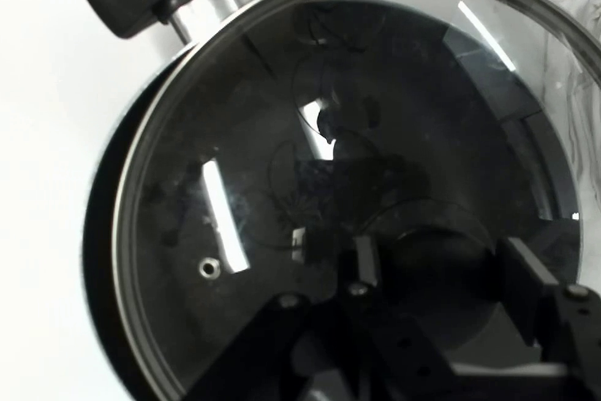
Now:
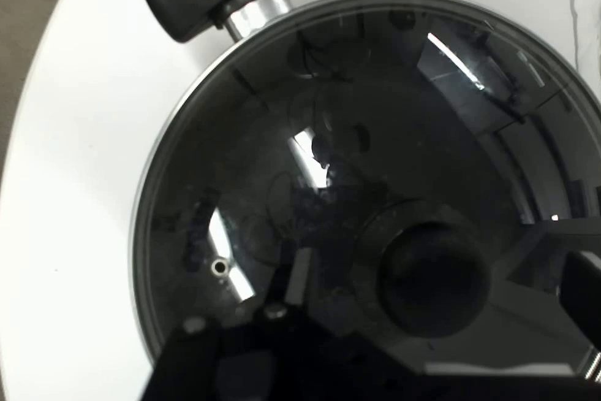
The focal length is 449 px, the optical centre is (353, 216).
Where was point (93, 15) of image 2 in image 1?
out of view
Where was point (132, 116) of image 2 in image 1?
[83, 97]
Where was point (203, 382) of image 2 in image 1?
on the gripper
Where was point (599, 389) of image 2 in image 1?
on the gripper
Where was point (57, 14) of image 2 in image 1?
out of view
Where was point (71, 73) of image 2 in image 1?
[21, 48]
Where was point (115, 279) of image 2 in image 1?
[56, 260]
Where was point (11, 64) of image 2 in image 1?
hidden
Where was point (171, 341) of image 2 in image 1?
on the gripper
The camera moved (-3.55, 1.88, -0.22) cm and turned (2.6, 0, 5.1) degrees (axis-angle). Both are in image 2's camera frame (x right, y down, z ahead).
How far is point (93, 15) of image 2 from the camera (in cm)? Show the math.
Match in image 1: out of view, so can't triangulate
Estimated depth ≈ 29.5 cm
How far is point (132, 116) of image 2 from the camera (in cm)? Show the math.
Match in image 1: (83, 97)
Lens distortion: small
Without the rotation = (83, 97) rotated by (-2.6, 0, -5.1) degrees = (77, 143)
Parallax in x = 77 - 132 = -55 px
Pixels from centre = 77 - 353 = -276 px
Depth = (focal length × move right - pixels from centre × move ahead) / parallax = (449 × (-3.55) - (-276) × (-0.22)) / (-55) = (-1593.95 - 60.72) / (-55) = -1654.67 / (-55) = 30.1 cm
